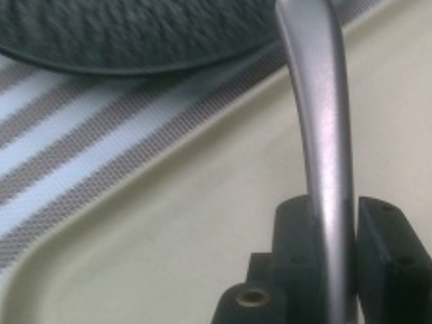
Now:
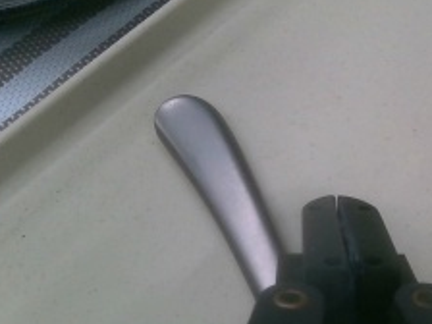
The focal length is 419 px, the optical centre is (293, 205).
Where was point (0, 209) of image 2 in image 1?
[133, 219]
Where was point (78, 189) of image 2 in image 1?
[190, 211]
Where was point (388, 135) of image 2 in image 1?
[418, 198]
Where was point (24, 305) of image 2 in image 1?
[150, 293]
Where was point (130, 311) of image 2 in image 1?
hidden
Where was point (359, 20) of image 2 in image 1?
[406, 104]
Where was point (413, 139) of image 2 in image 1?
out of view
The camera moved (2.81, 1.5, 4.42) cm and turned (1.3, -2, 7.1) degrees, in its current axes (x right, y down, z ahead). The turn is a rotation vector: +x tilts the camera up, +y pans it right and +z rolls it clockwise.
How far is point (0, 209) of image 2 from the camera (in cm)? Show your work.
Match in image 1: (133, 219)
Lens distortion: small
Without the rotation = (133, 219) rotated by (-1.3, 2, -7.1) degrees = (153, 247)
Shift in x = 153 - 0 = 153 px
Pixels from centre = 153 - 293 = -140 px
Depth = (focal length · move right - pixels from centre · move ahead) / shift = (419 · 2.81 - (-140) · 4.42) / 153 = (1177.39 - (-618.8)) / 153 = 1796.19 / 153 = 11.7 cm
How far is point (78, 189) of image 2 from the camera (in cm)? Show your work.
Match in image 1: (190, 211)
Lens distortion: small
Without the rotation = (190, 211) rotated by (-1.3, 2, -7.1) degrees = (207, 232)
Shift in x = 207 - 78 = 129 px
Pixels from centre = 207 - 293 = -86 px
Depth = (focal length · move right - pixels from centre · move ahead) / shift = (419 · 2.81 - (-86) · 4.42) / 129 = (1177.39 - (-380.12)) / 129 = 1557.51 / 129 = 12.1 cm
